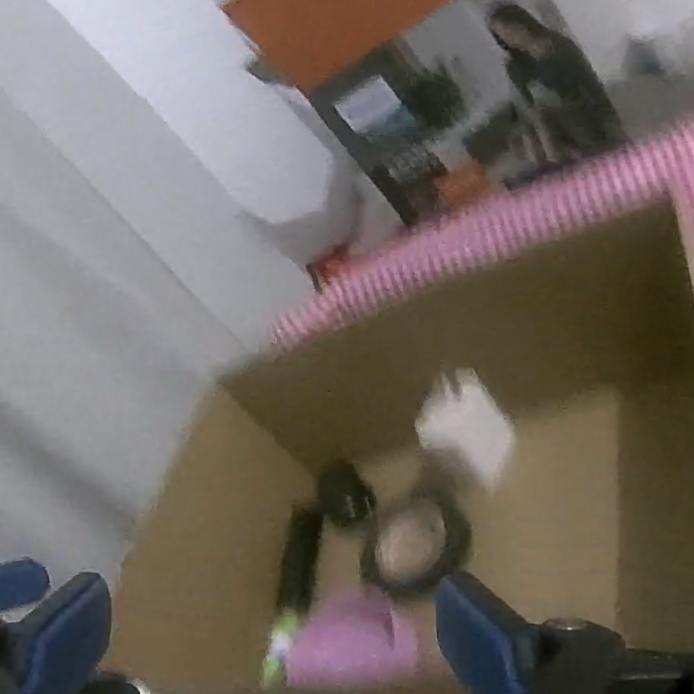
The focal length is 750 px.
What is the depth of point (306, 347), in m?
0.425
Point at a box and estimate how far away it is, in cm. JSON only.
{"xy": [657, 348], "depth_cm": 34.9}
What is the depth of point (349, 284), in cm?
61.5
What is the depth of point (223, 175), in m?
1.487
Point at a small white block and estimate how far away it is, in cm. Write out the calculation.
Position in the image: (464, 432)
Edges: (444, 467), (493, 396)
Size in pixels = √((493 − 444)² + (467 − 396)²) = 86 px
Physical size ≈ 4.7 cm
Depth = focal length × physical size ÷ size in pixels = 750 × 4.7 ÷ 86 = 41.0 cm
